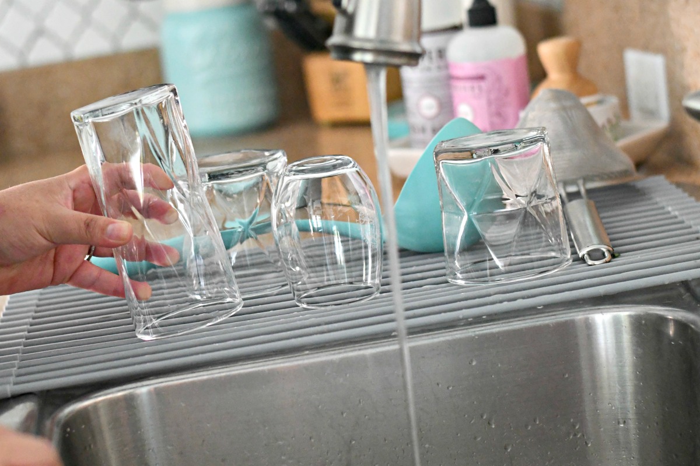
Operator: What's the real length of the clear drinking glass located at (157, 210), longest dimension, in inches?
Robot: 5.9 inches.
Operator: Is the metal kitchen tool located at (580, 165) or is the clear drinking glass located at (157, 210) the farther one from the camera?
Robot: The metal kitchen tool.
Operator: narrower than 3 inches, the clear drinking glass located at (157, 210)? Return a boolean.
Robot: True
Operator: how far the clear drinking glass located at (157, 210) from the metal kitchen tool located at (580, 165)
Answer in inches.
Robot: 12.1 inches.
